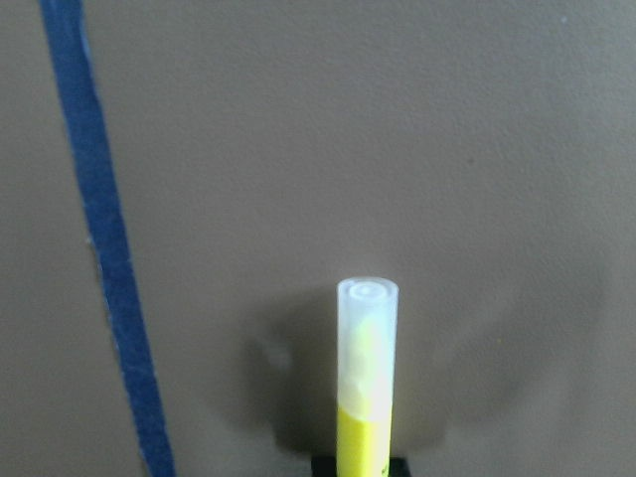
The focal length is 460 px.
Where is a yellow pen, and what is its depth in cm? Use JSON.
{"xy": [366, 388], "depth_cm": 12.4}
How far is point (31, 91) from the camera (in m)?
0.113
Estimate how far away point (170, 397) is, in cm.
14.2
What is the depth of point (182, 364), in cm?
13.8
